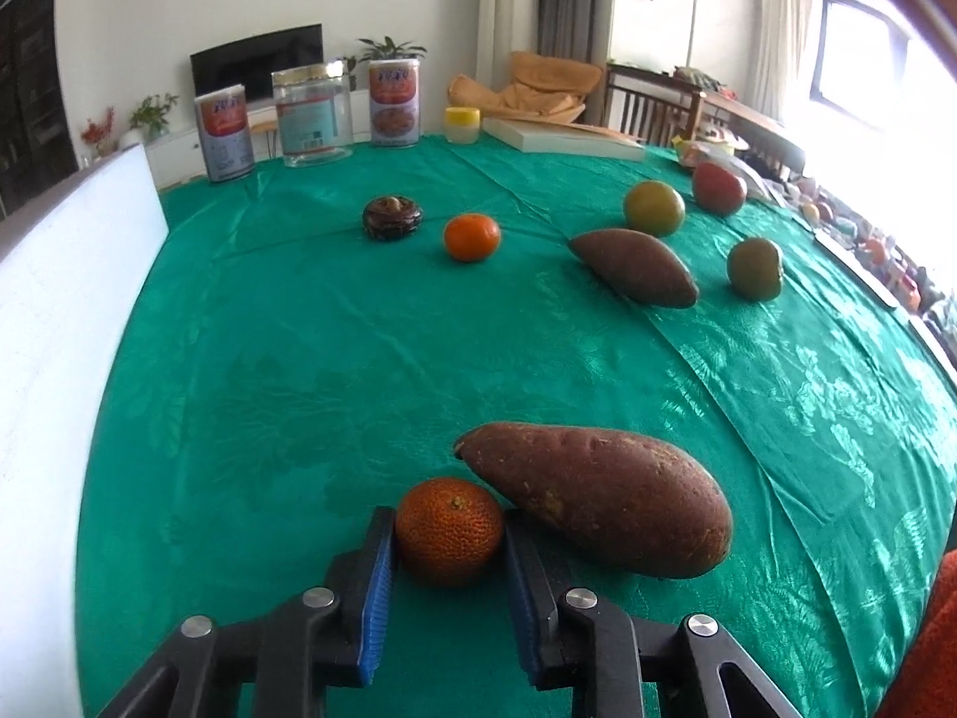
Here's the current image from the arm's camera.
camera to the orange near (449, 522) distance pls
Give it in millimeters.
Approx. 104 mm

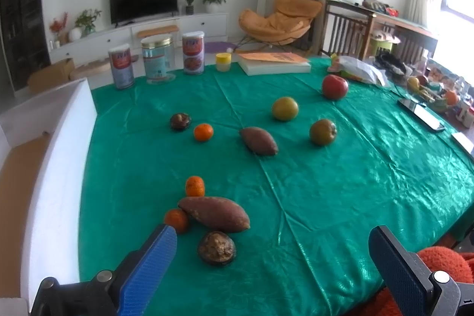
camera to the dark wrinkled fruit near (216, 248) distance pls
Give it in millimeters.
Approx. 231 mm

